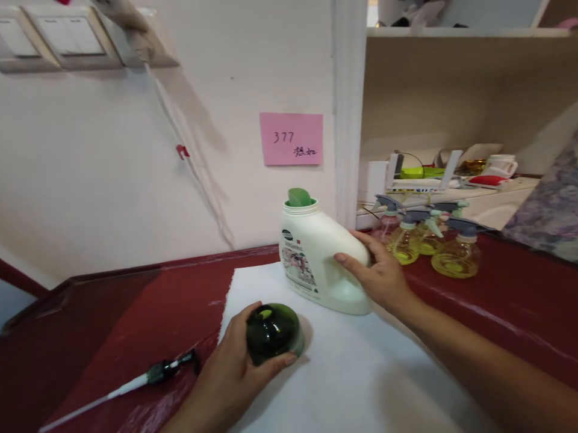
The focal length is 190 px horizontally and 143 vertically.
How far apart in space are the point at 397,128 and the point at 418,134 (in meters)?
0.109

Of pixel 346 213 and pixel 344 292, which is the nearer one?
pixel 344 292

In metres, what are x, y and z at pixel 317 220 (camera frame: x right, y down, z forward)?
(0.046, 0.008, 0.293)

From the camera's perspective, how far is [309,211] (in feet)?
0.961

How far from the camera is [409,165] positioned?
0.797 metres

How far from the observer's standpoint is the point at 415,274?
0.415 m

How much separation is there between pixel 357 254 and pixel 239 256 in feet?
1.293

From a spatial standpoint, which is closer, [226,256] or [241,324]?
[241,324]

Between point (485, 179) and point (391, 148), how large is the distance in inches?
16.20

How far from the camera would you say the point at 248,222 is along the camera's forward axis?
1.785 feet

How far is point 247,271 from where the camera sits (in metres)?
0.500

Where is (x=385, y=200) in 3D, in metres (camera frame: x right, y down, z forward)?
(0.249, -0.055, 0.476)

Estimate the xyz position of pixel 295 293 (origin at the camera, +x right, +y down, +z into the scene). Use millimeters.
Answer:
(15, 218, 406)

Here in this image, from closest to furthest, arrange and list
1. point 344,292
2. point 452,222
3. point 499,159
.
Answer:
point 344,292
point 452,222
point 499,159

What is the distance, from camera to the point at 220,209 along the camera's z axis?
505 mm

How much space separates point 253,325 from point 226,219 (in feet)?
1.132

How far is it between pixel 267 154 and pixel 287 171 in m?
0.070

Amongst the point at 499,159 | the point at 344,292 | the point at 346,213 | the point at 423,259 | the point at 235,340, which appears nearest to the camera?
the point at 235,340

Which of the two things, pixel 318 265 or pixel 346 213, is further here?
pixel 346 213

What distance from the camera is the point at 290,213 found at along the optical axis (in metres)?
0.294

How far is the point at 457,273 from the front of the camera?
0.386 meters

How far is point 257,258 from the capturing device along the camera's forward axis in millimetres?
550

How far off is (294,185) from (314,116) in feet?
0.663
